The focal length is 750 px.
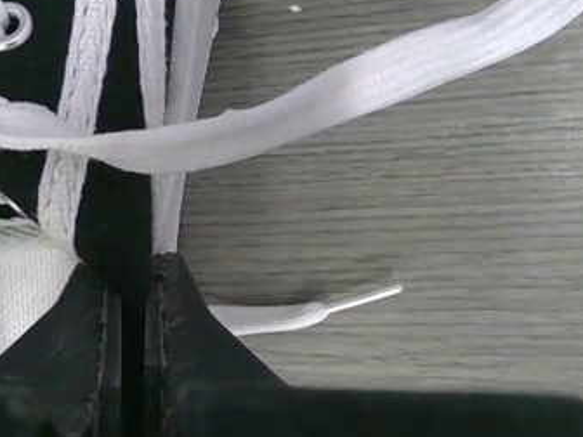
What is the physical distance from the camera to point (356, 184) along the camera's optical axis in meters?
0.178

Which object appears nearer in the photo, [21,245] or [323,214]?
[21,245]

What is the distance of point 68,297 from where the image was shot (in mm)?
109

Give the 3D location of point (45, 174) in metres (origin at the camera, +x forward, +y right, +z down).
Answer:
(0.111, -0.038, -0.007)

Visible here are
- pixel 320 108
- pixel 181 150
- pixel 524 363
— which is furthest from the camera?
pixel 524 363

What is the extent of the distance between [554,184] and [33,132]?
115 mm

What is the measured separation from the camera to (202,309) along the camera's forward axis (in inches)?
4.38

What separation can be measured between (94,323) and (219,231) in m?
0.085

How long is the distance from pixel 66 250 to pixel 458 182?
9.5 centimetres

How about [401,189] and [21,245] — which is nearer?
[21,245]

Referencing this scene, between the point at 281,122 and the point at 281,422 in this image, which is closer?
the point at 281,422

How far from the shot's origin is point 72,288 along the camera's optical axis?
4.47 inches

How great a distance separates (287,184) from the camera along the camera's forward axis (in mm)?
179

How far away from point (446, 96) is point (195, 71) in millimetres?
58

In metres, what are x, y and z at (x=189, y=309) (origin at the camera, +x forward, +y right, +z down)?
(0.110, -0.015, 0.013)

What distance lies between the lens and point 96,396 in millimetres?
77

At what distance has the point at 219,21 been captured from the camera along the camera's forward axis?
16.8cm

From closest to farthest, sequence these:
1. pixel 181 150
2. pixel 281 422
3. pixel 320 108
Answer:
pixel 281 422 → pixel 181 150 → pixel 320 108

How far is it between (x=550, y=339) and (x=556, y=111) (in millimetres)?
53

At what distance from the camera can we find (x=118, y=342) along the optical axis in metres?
0.096

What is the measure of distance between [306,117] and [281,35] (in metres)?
0.034

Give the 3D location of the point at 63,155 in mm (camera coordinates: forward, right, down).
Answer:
(111, -35, -10)

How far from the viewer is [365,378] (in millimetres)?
195
